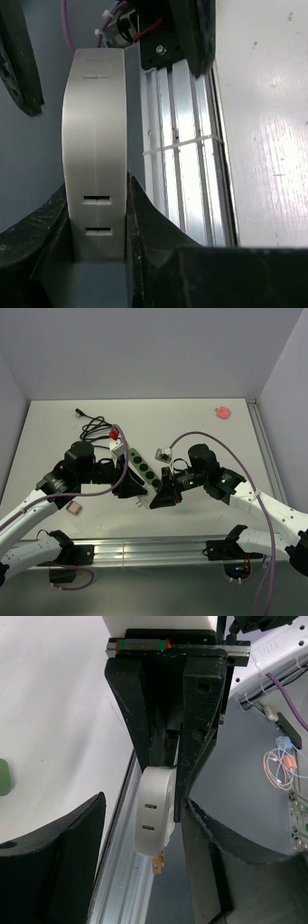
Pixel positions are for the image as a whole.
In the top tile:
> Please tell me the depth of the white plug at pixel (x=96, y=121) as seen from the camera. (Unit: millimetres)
Around 88 mm
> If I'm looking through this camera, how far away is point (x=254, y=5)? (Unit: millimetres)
Around 393 mm
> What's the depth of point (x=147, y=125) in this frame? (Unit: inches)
Around 17 in
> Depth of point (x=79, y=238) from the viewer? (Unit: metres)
Around 0.08 m
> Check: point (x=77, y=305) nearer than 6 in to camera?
Yes
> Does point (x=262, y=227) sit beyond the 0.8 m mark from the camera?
No
